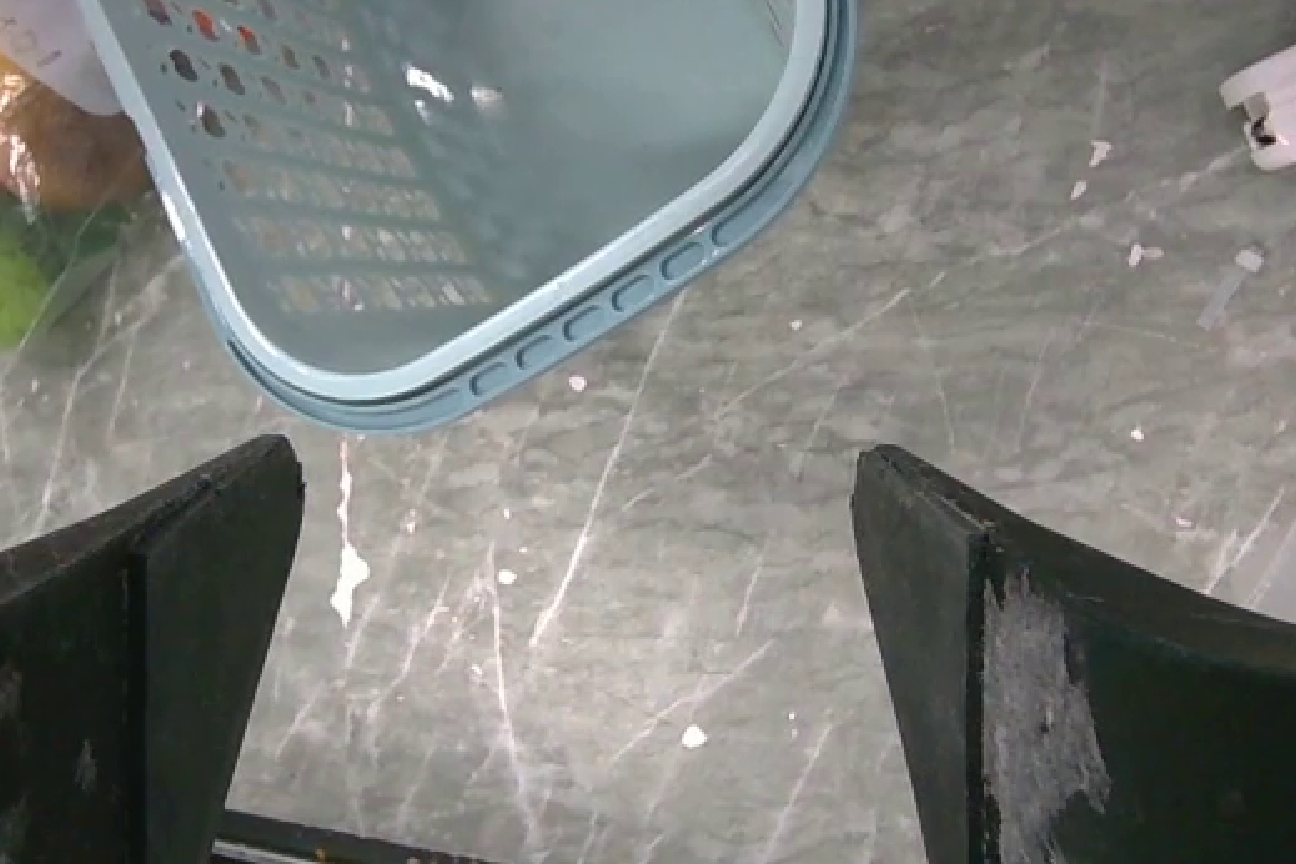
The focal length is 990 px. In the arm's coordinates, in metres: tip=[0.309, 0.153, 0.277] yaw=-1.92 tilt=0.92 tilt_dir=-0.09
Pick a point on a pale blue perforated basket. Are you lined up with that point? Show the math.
Pale blue perforated basket: pixel (782, 126)
Where the gripper would land if lowered straight down: (812, 380)
Offset right in the picture ~ 0.015 m (measured parallel to the ground, though from here the point appears left of the landing spot)
Offset up in the picture ~ 0.067 m
Picture right, in the arm's axes = (cos(yaw), sin(yaw)) = (cos(-1.92), sin(-1.92)) = (-0.342, -0.940)
Picture up, in the arm's axes = (-sin(yaw), cos(yaw)) = (0.940, -0.342)
Move = offset right * picture right + offset up * picture up = 0.015 * (-0.342, -0.940) + 0.067 * (0.940, -0.342) = (0.058, -0.037) m
Goal = tip + move = (0.309, 0.153) + (0.058, -0.037) = (0.367, 0.116) m
Length of the move = sqrt(0.058**2 + (-0.037)**2) = 0.069 m
Lined up (within 0.02 m)? 0.069 >= 0.02, so no
